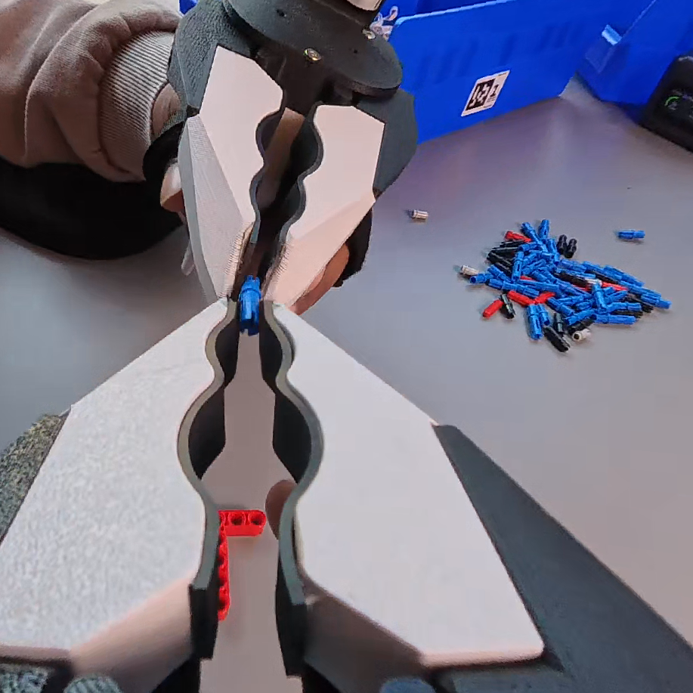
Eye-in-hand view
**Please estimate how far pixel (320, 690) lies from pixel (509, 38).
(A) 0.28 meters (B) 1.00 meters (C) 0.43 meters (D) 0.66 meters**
(C)

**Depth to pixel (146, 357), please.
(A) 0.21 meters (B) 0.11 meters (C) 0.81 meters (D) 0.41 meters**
(B)

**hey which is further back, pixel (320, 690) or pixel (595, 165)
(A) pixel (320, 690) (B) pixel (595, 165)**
(B)

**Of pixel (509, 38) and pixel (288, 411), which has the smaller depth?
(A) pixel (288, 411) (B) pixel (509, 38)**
(A)

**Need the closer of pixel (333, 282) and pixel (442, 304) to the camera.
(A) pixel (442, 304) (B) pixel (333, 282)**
(B)

